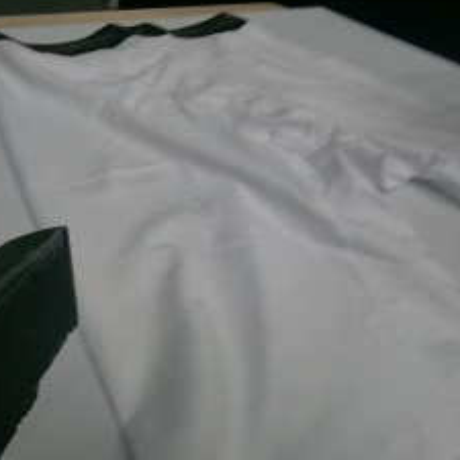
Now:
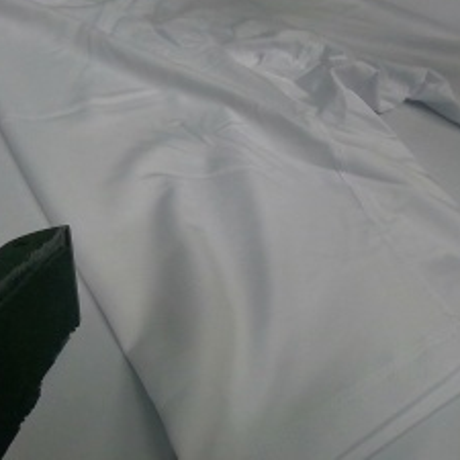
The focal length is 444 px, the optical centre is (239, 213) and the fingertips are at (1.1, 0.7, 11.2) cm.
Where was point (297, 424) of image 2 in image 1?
out of view
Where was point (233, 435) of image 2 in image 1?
out of view
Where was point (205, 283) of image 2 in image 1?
[205, 357]
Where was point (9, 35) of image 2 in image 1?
[41, 109]
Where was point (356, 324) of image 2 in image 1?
[353, 406]
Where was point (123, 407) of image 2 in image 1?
out of view
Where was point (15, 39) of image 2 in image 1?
[46, 113]
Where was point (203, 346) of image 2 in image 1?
[198, 423]
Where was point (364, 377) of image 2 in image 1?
out of view
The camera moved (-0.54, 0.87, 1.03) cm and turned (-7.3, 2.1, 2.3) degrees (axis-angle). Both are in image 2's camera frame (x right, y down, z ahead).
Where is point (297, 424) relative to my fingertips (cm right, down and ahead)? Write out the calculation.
Same point in image 1: out of view, so can't triangulate
Depth ~ 14.7 cm
Right of the camera = (x - centre x) * depth / focal length = (297 - 239) * 14.7 / 444 = 1.9 cm
Down from the camera = (y - centre y) * depth / focal length = (424 - 213) * 14.7 / 444 = 7.0 cm
Offset = (right, down, depth) - fingertips = (1.9, 7.0, 14.7) - (1.1, 0.7, 11.2) = (0.8, 6.3, 3.5) cm
Between the fingers? no
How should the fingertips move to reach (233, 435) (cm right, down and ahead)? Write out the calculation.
Same point in image 1: out of view, so can't triangulate
Depth ~ 14.0 cm
Right of the camera = (x - centre x) * depth / focal length = (233 - 239) * 14.0 / 444 = -0.2 cm
Down from the camera = (y - centre y) * depth / focal length = (435 - 213) * 14.0 / 444 = 7.0 cm
Offset = (right, down, depth) - fingertips = (-0.2, 7.0, 14.0) - (1.1, 0.7, 11.2) = (-1.3, 6.3, 2.8) cm
Between the fingers? no
